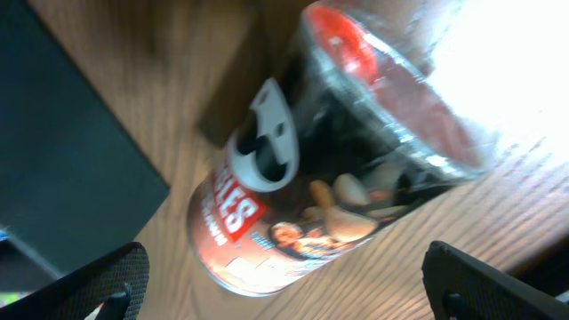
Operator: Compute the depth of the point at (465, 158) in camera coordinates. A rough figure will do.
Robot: The distance from the camera to the point at (465, 158) is 0.08 metres.
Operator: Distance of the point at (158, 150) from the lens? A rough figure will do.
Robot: From the lens, the point at (158, 150) is about 0.18 metres away.
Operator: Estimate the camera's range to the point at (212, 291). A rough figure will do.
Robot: The point at (212, 291) is at a depth of 0.28 metres.
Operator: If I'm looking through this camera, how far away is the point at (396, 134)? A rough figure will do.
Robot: Relative to the camera, the point at (396, 134) sits at a depth of 0.07 metres.
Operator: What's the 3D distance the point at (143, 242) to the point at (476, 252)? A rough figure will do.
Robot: The 3D distance between the point at (143, 242) and the point at (476, 252) comes to 0.25 metres.
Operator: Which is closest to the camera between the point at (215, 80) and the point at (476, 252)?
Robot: The nearer to the camera, of the point at (215, 80) and the point at (476, 252), is the point at (215, 80).
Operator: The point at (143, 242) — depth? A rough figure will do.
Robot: The point at (143, 242) is at a depth of 0.26 metres.
